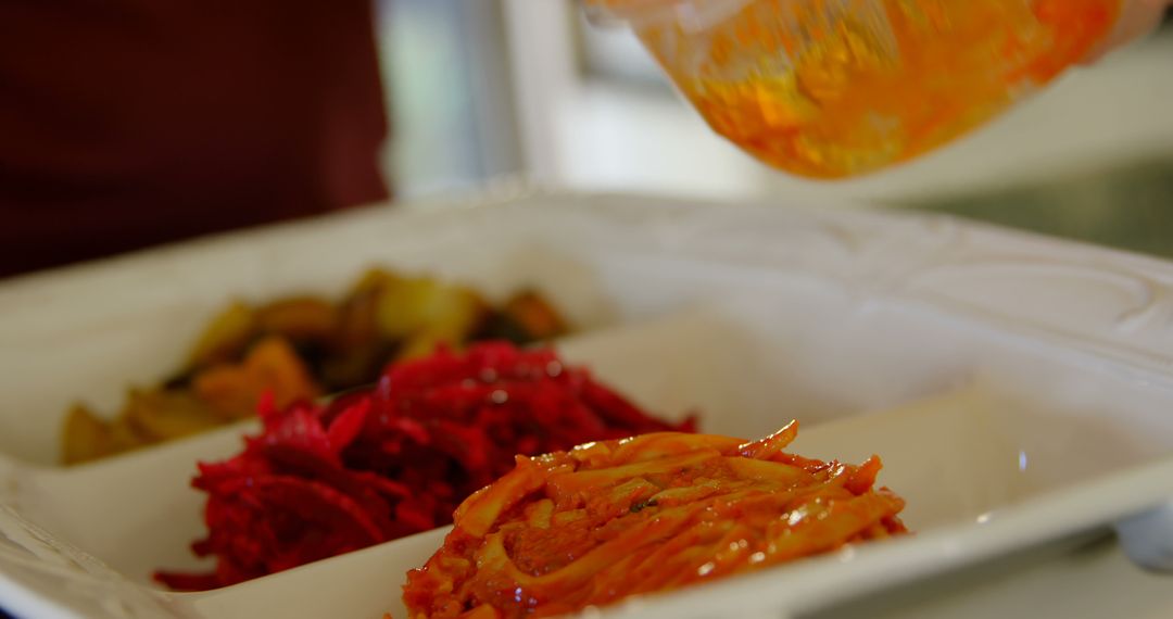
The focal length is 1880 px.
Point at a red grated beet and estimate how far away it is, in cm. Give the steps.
Pixel: (394, 455)
Edges: (155, 577), (690, 417)
Size in pixels = √((690 − 155)² + (577 − 417)²) = 558 px
True size ≈ 10.9 cm
Distance from the camera = focal length × true size ÷ size in pixels = 1880 × 10.9 ÷ 558 = 36.7 cm
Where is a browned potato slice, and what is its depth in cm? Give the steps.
Pixel: (255, 380)
Edges: (196, 394), (306, 369)
Size in pixels = √((306 − 196)² + (394 − 369)²) = 113 px
True size ≈ 2.8 cm
Distance from the camera = focal length × true size ÷ size in pixels = 1880 × 2.8 ÷ 113 = 46.6 cm
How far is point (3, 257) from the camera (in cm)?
60.3
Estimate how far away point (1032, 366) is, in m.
0.374
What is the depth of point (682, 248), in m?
0.492
